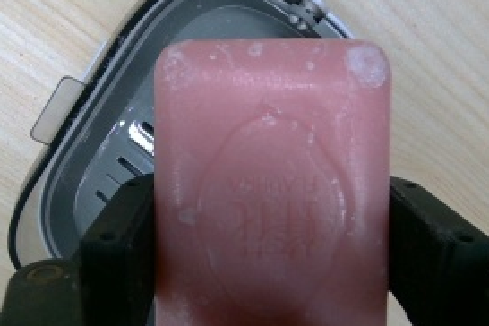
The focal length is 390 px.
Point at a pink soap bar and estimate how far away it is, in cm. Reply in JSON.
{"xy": [271, 163], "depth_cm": 7.9}
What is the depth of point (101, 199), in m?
0.147
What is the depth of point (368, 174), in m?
0.079
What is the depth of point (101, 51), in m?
0.161
